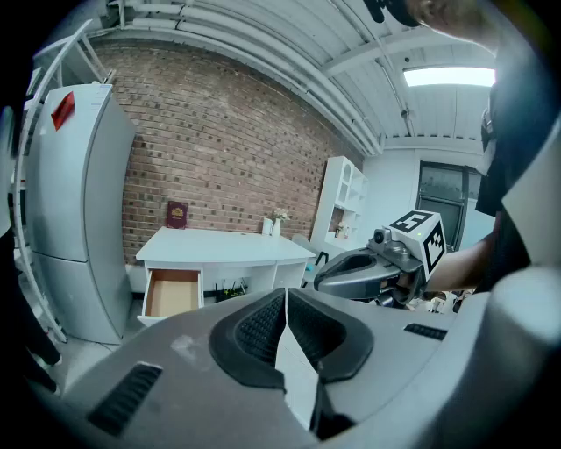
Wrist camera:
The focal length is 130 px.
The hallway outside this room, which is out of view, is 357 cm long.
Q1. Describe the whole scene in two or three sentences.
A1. A wide, fisheye view shows a room with a brick wall, a white ceiling with pipes, and various pieces of white furniture. Black gripper fingers are in the foreground, and a person on the right holds another gripper device with a black-and-white marker cube on it.

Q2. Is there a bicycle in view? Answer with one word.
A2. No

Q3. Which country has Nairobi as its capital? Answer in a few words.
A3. Kenya, in East Africa

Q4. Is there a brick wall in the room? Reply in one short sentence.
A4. Yes, there is a brick wall at the back of the room.

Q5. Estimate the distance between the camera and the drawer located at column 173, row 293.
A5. 0.57 meters

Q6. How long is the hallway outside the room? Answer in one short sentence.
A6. The hallway is 357 cm long.

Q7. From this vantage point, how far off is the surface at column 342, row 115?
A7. 1.40 meters

